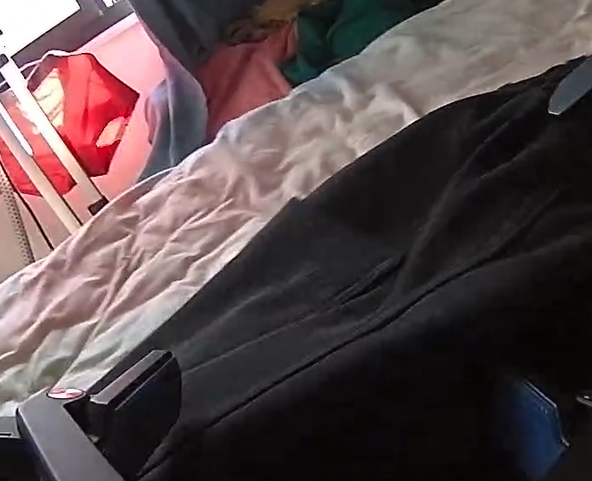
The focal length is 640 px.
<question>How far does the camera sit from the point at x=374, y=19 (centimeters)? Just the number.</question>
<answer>127.8</answer>
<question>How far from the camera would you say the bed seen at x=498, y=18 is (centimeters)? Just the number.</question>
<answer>67.8</answer>
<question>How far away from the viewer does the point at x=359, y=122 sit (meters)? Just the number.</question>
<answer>0.609</answer>
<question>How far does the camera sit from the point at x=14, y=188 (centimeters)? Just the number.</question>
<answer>128.4</answer>
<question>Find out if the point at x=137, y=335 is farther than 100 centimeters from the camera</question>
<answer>No.</answer>
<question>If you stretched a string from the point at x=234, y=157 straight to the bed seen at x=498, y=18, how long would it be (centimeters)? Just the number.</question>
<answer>34.2</answer>
